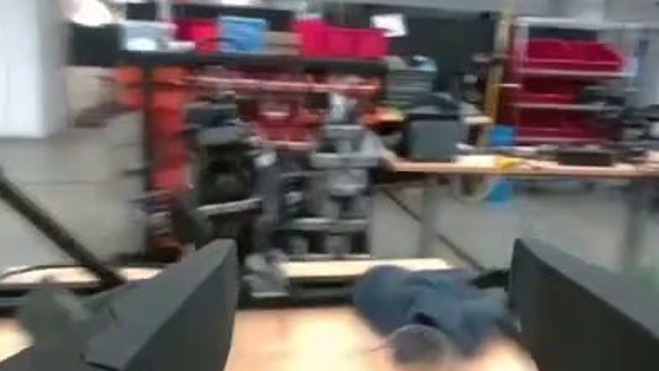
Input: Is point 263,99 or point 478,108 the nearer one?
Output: Point 263,99.
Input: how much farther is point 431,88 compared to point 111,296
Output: Approximately 435 centimeters.
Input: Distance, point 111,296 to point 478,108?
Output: Approximately 452 centimeters.
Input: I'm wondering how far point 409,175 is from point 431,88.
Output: Approximately 264 centimeters.
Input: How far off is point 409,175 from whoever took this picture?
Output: Approximately 264 centimeters.
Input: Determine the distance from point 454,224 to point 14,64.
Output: Approximately 415 centimeters.
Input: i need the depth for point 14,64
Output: Approximately 486 centimeters.
